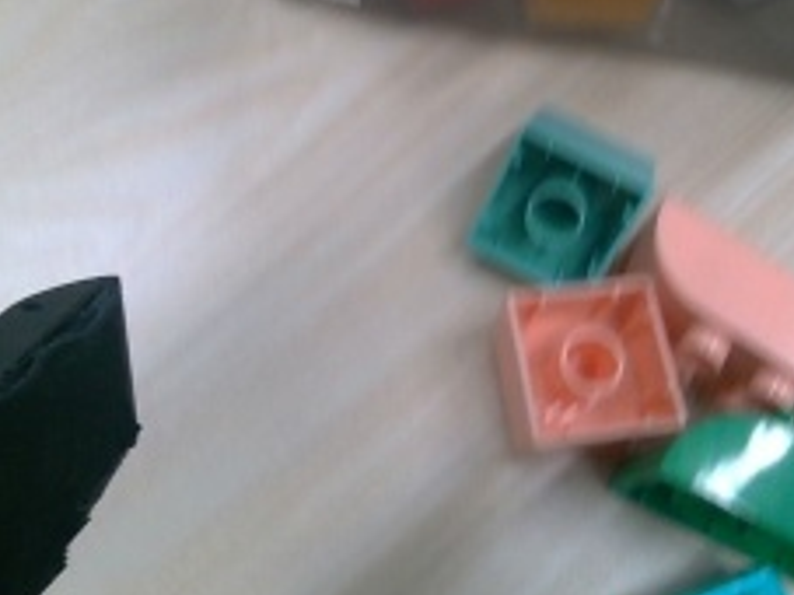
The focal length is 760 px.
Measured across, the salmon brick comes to 3.5 centimetres.
